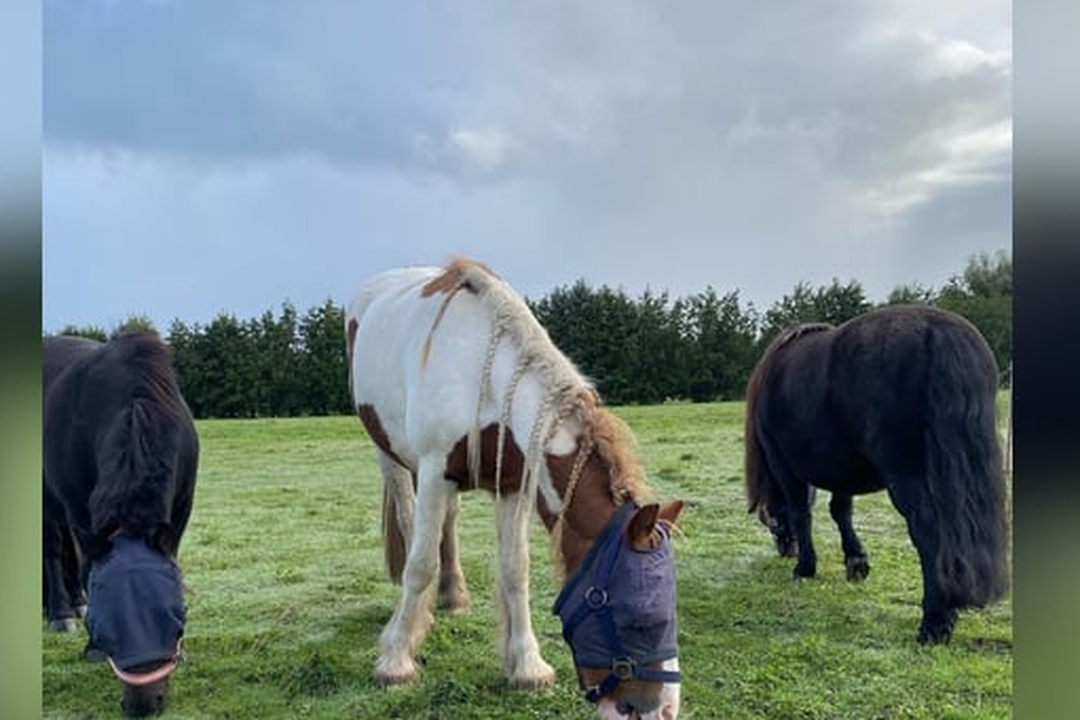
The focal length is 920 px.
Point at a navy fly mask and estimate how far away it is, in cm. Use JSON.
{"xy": [622, 609], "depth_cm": 230.0}
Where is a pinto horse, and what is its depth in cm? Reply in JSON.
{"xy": [529, 455], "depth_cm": 258.7}
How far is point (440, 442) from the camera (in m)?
2.83
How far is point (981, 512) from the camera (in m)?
2.94
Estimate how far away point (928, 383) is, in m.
3.00
